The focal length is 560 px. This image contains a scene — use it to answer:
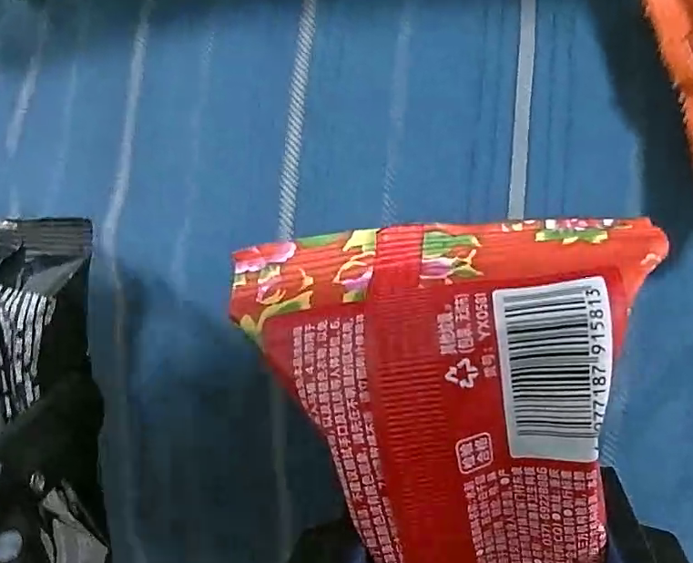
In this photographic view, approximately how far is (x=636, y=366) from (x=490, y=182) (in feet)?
0.217

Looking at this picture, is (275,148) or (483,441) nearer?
(483,441)

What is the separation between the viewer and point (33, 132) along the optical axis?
0.667 ft

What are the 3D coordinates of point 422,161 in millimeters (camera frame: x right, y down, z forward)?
(21, -34, 157)

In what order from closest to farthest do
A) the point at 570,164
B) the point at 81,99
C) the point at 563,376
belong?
the point at 563,376, the point at 570,164, the point at 81,99

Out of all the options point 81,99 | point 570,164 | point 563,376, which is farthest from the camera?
point 81,99

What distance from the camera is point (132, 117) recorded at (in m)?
0.187

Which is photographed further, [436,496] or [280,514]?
[280,514]

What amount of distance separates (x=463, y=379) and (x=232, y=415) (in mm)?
110

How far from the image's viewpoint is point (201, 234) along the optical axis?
178 millimetres

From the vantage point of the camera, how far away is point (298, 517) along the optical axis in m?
0.169

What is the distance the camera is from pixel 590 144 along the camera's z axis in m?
0.142

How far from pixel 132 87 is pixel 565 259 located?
16.9 centimetres

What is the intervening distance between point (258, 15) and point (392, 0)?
0.150 feet

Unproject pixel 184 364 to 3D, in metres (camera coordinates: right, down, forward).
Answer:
(-0.055, 0.026, 0.180)

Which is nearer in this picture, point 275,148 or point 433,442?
point 433,442

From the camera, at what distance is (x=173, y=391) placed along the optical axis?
0.182 meters

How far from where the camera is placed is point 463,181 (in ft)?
0.503

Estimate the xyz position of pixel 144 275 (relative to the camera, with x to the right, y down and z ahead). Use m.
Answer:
(-0.070, -0.003, 0.184)

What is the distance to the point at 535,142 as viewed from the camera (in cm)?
14.6

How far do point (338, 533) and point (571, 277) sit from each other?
6.0cm

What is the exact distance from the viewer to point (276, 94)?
17.1 cm

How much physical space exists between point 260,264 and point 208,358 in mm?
87
